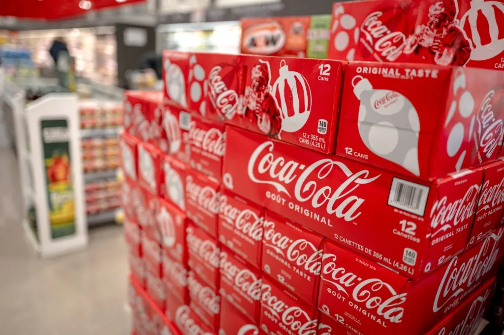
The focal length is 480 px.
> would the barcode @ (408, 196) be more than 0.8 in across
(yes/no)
yes
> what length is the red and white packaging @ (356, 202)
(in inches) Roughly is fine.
15
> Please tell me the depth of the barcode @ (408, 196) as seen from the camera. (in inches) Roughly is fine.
25
